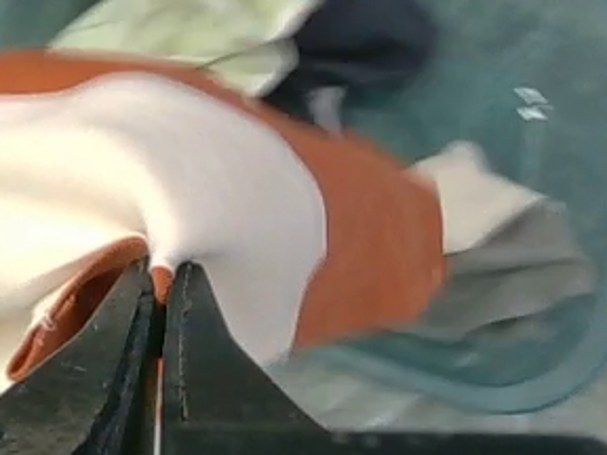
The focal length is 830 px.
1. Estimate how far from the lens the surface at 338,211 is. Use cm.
19.5 centimeters
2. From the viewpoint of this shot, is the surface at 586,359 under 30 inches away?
yes
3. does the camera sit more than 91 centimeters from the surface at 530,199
no
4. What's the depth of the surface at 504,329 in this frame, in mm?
446 millimeters
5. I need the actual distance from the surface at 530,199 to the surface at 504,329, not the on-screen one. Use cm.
6.9 centimeters
